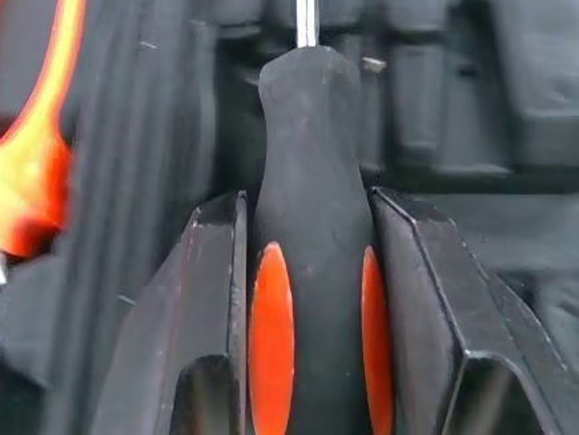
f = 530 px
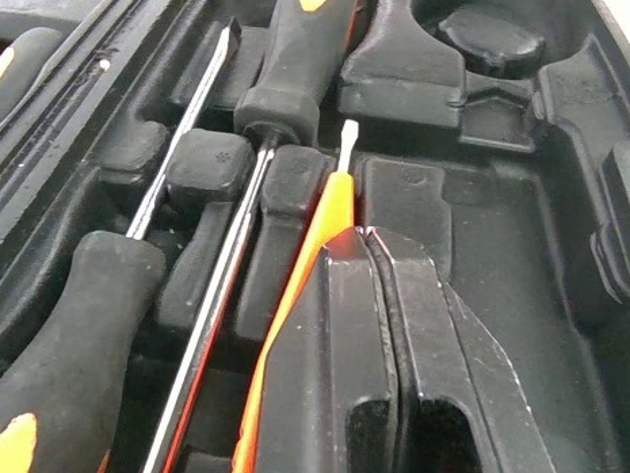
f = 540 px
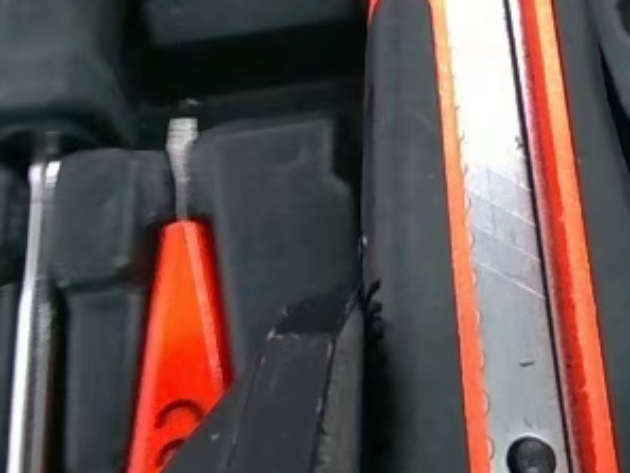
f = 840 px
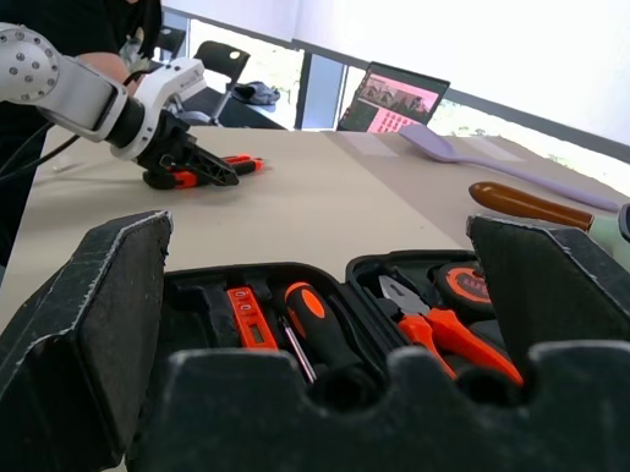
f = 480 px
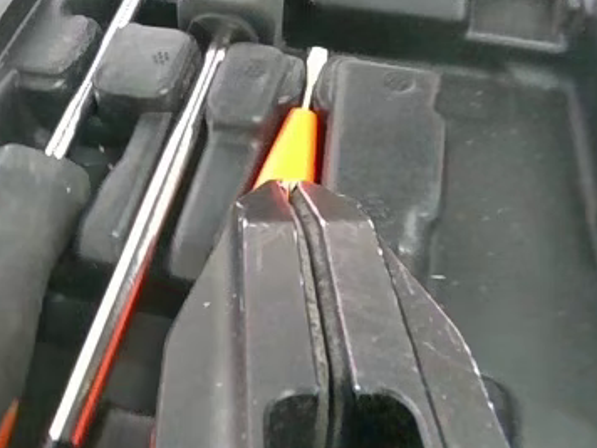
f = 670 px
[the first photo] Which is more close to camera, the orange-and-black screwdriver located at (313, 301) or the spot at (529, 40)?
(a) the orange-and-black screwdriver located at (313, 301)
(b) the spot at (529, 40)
a
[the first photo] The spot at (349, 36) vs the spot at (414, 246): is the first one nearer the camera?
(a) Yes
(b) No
b
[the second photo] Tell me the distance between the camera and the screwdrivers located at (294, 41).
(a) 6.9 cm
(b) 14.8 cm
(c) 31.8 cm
b
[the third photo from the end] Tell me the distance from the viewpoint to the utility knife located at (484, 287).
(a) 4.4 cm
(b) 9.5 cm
b
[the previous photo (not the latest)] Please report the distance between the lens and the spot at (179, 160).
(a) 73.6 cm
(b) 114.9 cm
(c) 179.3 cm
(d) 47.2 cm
d
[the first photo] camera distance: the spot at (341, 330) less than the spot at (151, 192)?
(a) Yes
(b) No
a
